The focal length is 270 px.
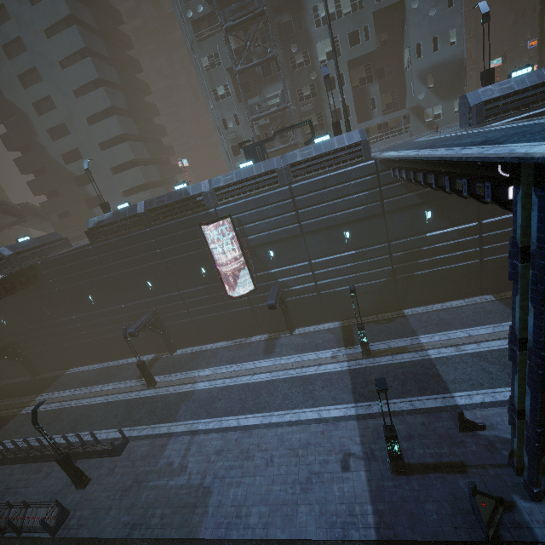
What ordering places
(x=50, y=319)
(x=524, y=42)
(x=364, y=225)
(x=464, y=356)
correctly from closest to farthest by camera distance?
(x=464, y=356) → (x=364, y=225) → (x=50, y=319) → (x=524, y=42)

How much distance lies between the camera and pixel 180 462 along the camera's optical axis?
50.6 feet

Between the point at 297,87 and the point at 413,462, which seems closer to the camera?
the point at 413,462

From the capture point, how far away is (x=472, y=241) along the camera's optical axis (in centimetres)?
1939

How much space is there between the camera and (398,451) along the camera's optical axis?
1175 centimetres

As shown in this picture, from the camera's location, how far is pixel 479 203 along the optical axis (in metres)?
18.6

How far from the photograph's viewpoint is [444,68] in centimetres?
2698

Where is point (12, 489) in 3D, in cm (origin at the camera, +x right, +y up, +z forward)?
(-1647, -1372, 1725)

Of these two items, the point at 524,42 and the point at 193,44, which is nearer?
the point at 193,44

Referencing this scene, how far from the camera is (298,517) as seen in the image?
37.4 feet

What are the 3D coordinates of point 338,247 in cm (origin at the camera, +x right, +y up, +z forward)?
(510, 194, 2106)

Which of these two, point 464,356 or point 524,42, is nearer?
point 464,356

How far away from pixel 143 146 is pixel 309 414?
125ft

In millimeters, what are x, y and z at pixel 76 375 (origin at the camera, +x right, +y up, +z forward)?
(-20484, -10797, 28438)

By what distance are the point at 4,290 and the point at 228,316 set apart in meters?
18.8

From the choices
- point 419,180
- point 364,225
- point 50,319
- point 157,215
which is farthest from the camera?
point 50,319

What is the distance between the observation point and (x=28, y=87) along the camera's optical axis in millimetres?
33375

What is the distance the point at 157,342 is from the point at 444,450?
2451 centimetres

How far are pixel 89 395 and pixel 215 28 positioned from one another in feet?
127

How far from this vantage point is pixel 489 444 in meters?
11.8

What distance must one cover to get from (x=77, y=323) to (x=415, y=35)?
43627mm

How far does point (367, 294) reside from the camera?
73.0ft

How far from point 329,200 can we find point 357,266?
561cm
